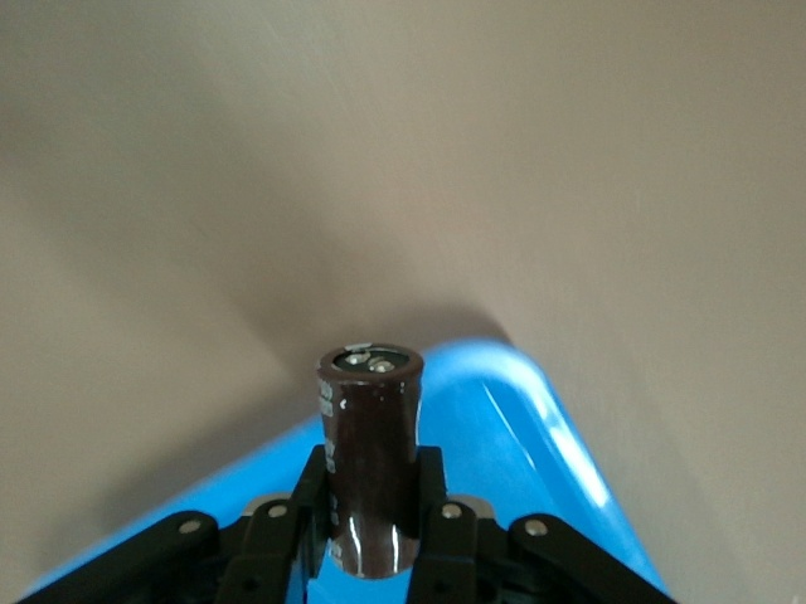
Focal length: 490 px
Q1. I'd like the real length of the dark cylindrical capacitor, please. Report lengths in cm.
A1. Around 6.8 centimetres

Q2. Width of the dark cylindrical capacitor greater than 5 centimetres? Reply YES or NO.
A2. NO

